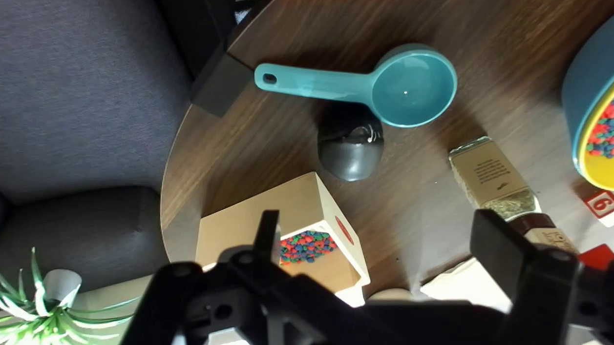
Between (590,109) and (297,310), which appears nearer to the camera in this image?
(297,310)

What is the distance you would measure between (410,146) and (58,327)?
1.152 meters

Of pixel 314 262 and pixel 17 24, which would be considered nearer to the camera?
pixel 314 262

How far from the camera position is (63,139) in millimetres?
1008

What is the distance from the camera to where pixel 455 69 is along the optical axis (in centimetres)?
28.7

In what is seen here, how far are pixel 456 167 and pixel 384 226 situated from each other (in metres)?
0.124

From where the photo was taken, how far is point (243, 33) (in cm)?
24.8

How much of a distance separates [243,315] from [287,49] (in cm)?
19.8

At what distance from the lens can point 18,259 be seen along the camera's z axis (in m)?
1.058

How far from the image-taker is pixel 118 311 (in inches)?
44.77

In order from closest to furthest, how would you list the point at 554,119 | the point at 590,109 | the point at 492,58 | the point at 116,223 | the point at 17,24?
the point at 590,109
the point at 492,58
the point at 554,119
the point at 17,24
the point at 116,223

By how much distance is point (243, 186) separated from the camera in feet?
1.157

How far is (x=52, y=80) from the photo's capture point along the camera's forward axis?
88.7 centimetres

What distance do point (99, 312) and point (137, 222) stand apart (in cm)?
29.8

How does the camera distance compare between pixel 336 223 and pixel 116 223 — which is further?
pixel 116 223

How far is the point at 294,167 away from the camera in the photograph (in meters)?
0.343

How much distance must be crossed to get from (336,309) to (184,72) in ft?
3.679

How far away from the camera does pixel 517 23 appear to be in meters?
0.266

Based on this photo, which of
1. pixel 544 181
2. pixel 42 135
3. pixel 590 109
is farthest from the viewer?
pixel 42 135

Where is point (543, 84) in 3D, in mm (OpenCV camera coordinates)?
(205, -76, 309)

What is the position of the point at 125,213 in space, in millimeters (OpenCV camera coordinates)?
(-559, 125, 1111)

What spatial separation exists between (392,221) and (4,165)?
3.806ft

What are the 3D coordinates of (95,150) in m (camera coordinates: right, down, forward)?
(-0.613, -0.065, 1.047)
